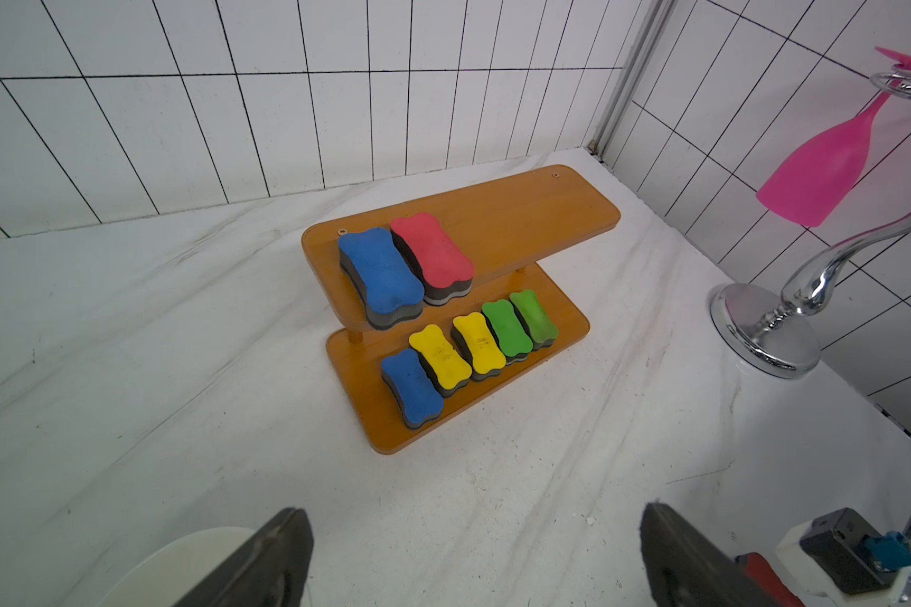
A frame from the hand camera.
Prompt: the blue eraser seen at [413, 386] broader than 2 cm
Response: Yes.

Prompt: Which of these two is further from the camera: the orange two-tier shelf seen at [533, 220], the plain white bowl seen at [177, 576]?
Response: orange two-tier shelf

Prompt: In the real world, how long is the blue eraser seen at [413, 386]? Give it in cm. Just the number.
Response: 6.8

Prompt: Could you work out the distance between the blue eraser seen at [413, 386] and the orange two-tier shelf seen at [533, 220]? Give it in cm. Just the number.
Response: 18.0

